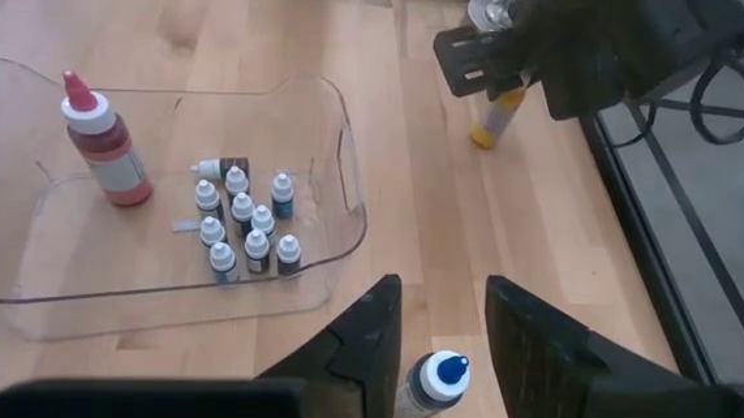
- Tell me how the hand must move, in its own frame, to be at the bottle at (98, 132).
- 21.9 centimetres to the left; 2.1 centimetres up; 19.3 centimetres forward
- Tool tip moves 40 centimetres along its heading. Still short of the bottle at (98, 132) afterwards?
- nope
